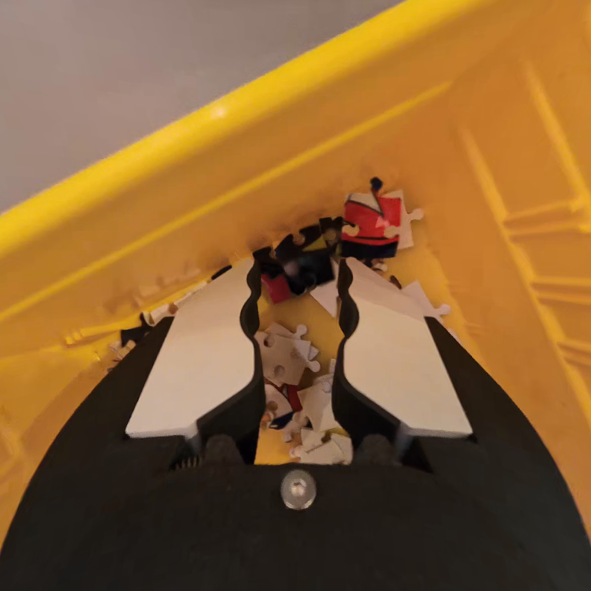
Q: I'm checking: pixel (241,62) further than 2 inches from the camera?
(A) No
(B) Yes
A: B
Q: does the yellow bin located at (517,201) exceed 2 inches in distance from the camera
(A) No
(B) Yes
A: B
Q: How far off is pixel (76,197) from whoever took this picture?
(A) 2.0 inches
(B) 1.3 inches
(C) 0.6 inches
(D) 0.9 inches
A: A
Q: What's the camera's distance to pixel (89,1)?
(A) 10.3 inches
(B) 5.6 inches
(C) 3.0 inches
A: B
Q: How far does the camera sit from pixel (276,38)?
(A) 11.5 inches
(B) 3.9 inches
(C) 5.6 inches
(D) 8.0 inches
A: C
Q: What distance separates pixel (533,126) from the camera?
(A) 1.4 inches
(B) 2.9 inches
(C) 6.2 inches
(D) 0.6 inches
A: B
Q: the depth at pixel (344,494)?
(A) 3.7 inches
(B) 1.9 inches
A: B
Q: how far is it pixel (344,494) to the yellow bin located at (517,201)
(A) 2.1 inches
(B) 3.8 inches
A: B
